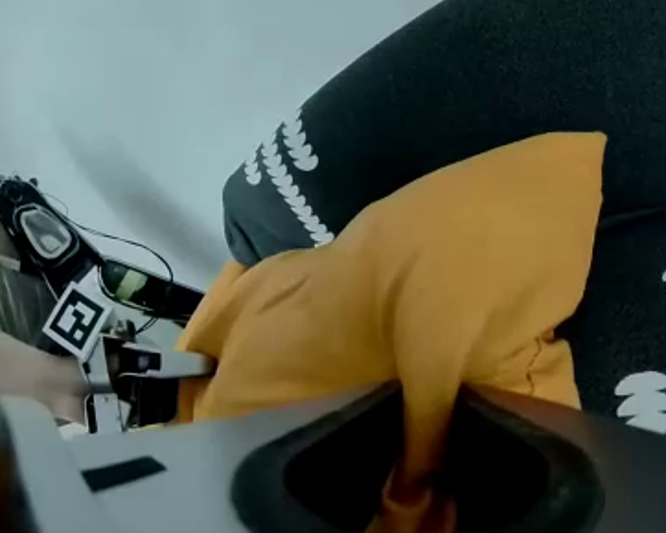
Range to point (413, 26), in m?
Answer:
0.222
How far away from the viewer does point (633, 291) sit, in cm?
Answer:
15.4
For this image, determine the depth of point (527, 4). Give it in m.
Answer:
0.138
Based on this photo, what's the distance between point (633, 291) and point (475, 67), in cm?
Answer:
26.5
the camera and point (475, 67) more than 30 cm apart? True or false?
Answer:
false
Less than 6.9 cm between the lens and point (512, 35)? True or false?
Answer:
false
